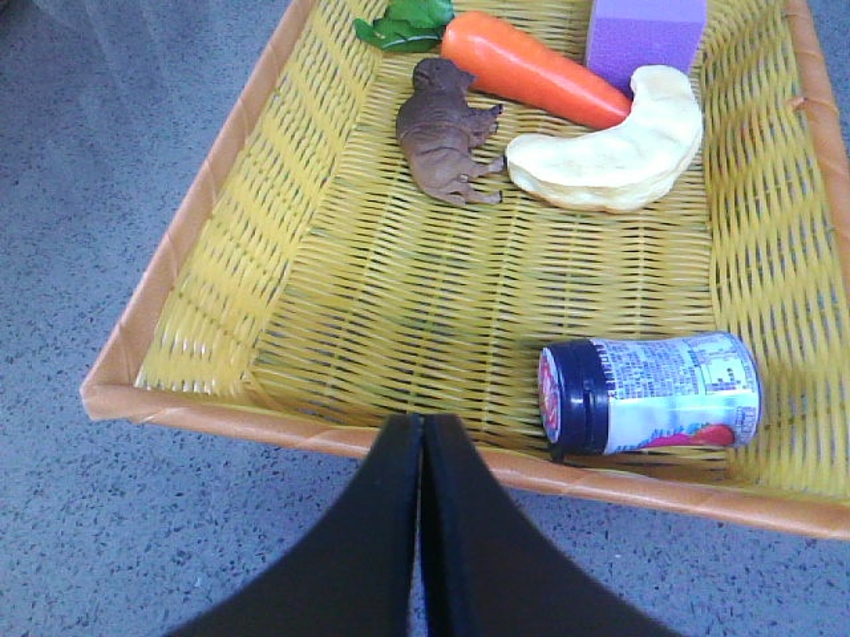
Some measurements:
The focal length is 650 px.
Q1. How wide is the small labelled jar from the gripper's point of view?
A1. 4.2 centimeters or so.

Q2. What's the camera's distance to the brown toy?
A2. I'd say 36.5 centimeters.

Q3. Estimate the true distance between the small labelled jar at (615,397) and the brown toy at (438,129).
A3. I'd say 18.5 centimeters.

